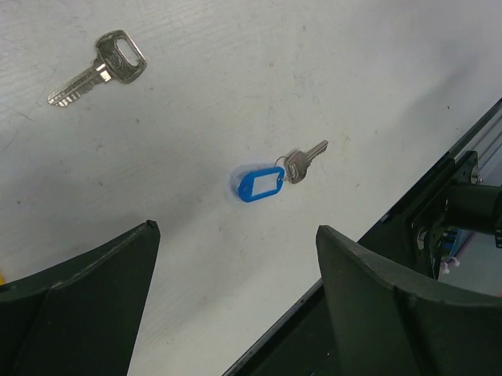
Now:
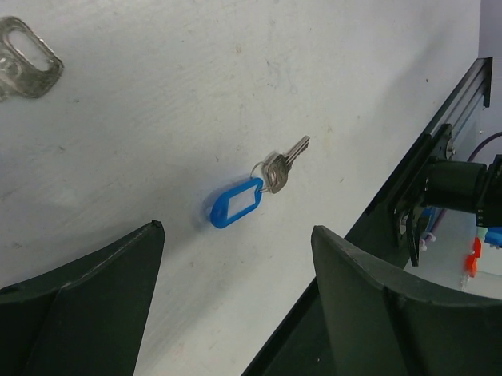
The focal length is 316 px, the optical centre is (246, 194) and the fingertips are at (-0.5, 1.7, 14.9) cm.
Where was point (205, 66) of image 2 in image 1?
[243, 74]
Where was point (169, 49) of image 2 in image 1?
[218, 59]
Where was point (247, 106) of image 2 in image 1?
[275, 109]
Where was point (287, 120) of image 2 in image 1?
[308, 124]
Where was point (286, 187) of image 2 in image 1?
[305, 181]
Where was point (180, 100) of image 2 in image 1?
[222, 98]
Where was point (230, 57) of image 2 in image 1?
[264, 69]
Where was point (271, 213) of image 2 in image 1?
[290, 201]
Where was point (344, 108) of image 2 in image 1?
[362, 121]
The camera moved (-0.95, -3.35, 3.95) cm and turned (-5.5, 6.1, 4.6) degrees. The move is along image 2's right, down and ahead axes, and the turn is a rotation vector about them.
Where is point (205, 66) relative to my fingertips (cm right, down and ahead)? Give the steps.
In image 1: (243, 74)
Lens distortion: small
With the camera's turn undone = (243, 74) rotated by (5.5, -6.1, -4.6) degrees = (197, 39)
Disparity in y = 39 - 66 = -27 px
Pixels from centre = 39 - 194 = -155 px
Depth = (focal length · move down - pixels from centre · move ahead) / disparity = (316 · (-3.35) - (-155) · 3.95) / (-27) = (-1058.6 - (-612.25)) / (-27) = -446.35 / (-27) = 16.5 cm
Right of the camera = (x - centre x) · depth / focal length = (205 - 246) · 16.5 / 316 = -2.1 cm
Down from the camera = (y - centre y) · depth / focal length = (66 - 194) · 16.5 / 316 = -6.7 cm
From the fingertips = (right, down, depth) - fingertips = (-2.1, -6.7, 16.5) - (-0.5, 1.7, 14.9) = (-1.6, -8.4, 1.6) cm
Between the fingers? no
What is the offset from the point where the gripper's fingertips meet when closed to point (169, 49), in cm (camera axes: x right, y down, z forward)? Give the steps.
In image 1: (218, 59)
Lens distortion: small
With the camera's turn undone = (218, 59) rotated by (5.5, -6.1, -4.6) degrees = (169, 23)
Disparity in y = 23 - 49 = -26 px
Pixels from centre = 23 - 194 = -171 px
Depth = (focal length · move down - pixels from centre · move ahead) / disparity = (316 · (-3.35) - (-171) · 3.95) / (-26) = (-1058.6 - (-675.45)) / (-26) = -383.15 / (-26) = 14.7 cm
Right of the camera = (x - centre x) · depth / focal length = (169 - 246) · 14.7 / 316 = -3.6 cm
Down from the camera = (y - centre y) · depth / focal length = (49 - 194) · 14.7 / 316 = -6.7 cm
From the fingertips = (right, down, depth) - fingertips = (-3.6, -6.7, 14.7) - (-0.5, 1.7, 14.9) = (-3.1, -8.4, -0.2) cm
Between the fingers? no
